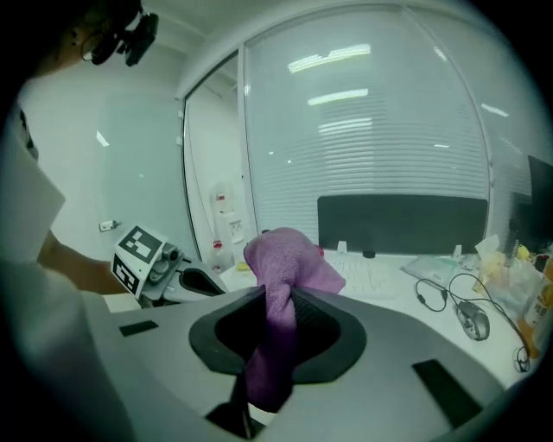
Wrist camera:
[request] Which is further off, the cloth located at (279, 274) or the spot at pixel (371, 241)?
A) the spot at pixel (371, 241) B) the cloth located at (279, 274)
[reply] A) the spot at pixel (371, 241)
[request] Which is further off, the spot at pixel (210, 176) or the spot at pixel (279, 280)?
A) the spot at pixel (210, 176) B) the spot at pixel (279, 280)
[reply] A) the spot at pixel (210, 176)
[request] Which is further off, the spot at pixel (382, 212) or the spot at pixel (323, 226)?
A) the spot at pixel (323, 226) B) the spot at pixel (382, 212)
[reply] A) the spot at pixel (323, 226)
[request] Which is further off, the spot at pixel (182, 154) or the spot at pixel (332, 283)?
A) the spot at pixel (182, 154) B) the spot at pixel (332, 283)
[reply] A) the spot at pixel (182, 154)
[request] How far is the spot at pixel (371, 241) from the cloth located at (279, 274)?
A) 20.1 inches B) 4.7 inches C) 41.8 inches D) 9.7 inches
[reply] A) 20.1 inches
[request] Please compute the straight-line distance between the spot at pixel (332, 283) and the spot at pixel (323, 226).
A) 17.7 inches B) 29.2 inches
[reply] A) 17.7 inches
